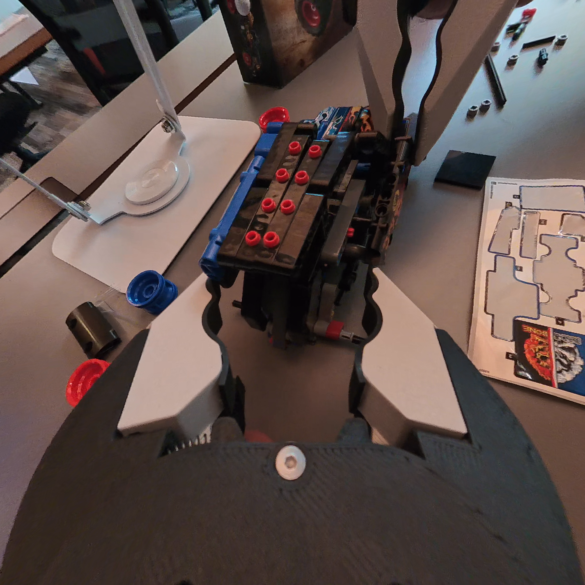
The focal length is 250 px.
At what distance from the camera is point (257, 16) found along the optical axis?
24.6 cm

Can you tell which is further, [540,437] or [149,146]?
[149,146]

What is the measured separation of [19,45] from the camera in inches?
38.72

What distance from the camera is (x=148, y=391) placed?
0.219ft

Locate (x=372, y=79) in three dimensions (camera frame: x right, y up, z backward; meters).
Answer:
(0.039, 0.105, -0.121)

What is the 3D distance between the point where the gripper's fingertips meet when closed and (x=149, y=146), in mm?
287

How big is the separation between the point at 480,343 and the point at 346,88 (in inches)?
11.17

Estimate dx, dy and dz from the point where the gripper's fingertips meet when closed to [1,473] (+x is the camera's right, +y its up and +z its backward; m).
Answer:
(-0.203, -0.142, -0.020)

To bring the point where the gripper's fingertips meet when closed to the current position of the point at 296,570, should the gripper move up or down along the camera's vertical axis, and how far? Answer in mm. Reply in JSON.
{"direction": "down", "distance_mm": 58}

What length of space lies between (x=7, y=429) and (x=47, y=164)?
0.37 m

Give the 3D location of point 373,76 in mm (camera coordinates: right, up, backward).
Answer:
(39, 106, -120)

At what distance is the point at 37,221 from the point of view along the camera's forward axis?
0.30 meters

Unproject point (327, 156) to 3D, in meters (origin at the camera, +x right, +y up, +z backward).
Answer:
(0.015, 0.058, -0.105)

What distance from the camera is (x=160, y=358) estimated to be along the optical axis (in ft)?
0.25

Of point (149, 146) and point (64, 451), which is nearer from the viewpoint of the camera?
point (64, 451)

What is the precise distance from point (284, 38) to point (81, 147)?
0.32 m

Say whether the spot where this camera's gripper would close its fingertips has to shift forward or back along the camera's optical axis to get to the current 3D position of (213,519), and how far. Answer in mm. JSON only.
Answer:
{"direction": "back", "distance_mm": 110}

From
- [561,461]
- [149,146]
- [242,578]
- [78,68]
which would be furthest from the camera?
[78,68]

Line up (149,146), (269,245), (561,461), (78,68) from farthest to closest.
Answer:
(78,68) > (149,146) > (561,461) > (269,245)

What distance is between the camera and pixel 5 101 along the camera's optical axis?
1389 millimetres

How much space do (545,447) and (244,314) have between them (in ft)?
0.51

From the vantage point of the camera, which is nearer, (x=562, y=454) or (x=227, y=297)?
(x=562, y=454)

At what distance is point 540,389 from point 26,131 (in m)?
2.47

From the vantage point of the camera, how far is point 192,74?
37.2 centimetres

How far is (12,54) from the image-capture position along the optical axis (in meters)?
0.98

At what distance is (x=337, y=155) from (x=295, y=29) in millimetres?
281

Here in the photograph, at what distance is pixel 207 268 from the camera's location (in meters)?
0.10
